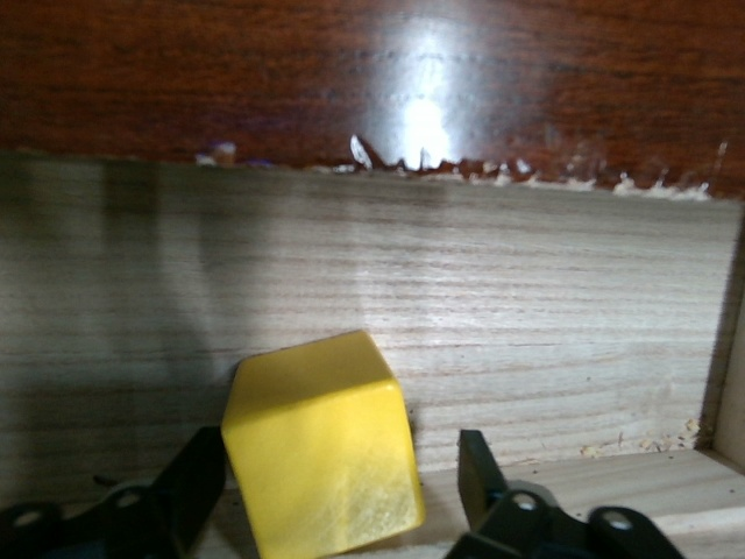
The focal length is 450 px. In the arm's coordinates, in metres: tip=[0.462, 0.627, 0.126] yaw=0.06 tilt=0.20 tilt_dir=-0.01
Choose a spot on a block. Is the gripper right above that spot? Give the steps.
Block: at (320, 447)
Going straight down, the gripper lands at: (345, 445)
Offset right in the image ≈ -0.012 m
Offset up in the image ≈ 0.019 m
Image right, in the arm's axes = (cos(yaw), sin(yaw)) = (cos(0.06), sin(0.06)) = (0.998, 0.060)
Image up, in the arm's axes = (-sin(yaw), cos(yaw)) = (-0.060, 0.998)
Move = offset right × image right + offset up × image up = -0.012 × (0.998, 0.060) + 0.019 × (-0.060, 0.998) = (-0.013, 0.018) m
Target = tip + move = (0.462, 0.627) + (-0.013, 0.018) = (0.449, 0.645) m
Length of the move = √((-0.013)² + 0.018²) = 0.022 m
Lined up (within 0.02 m)? 0.022 ≥ 0.02, so no
